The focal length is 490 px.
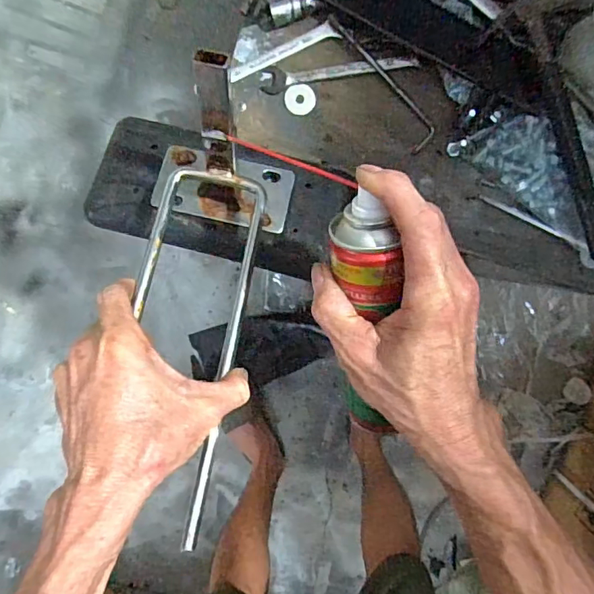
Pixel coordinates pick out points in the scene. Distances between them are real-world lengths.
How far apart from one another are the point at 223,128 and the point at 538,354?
1053 millimetres

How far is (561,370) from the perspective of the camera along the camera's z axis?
116.7cm

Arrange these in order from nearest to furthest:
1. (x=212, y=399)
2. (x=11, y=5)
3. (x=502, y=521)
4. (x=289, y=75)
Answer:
(x=502, y=521) < (x=212, y=399) < (x=289, y=75) < (x=11, y=5)

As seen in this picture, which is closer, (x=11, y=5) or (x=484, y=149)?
(x=484, y=149)

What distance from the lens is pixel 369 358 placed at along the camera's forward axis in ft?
0.896

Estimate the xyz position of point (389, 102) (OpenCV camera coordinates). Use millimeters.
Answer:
(92, -195, 492)

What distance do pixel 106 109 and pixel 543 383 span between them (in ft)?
3.877

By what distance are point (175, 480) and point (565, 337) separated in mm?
1014

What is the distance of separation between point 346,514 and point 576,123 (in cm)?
101.1

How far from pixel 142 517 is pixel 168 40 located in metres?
1.123

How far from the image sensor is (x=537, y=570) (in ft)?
0.880

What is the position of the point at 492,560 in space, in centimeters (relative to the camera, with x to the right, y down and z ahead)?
(11.3, 15.2, 28.3)

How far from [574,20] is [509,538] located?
43.9cm

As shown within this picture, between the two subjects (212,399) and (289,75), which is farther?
(289,75)

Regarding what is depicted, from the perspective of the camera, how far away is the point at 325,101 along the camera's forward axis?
490 millimetres

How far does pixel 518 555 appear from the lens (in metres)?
0.271

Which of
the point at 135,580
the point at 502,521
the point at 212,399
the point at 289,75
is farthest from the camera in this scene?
the point at 135,580

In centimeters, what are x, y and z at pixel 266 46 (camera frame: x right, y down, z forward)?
(-2.9, -24.4, 47.9)

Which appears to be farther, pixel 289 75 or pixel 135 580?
pixel 135 580

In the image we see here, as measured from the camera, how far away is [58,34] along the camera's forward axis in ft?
3.494

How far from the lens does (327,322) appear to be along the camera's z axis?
27.9 centimetres

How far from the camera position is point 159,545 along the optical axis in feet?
3.993

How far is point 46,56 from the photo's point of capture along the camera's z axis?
3.507ft
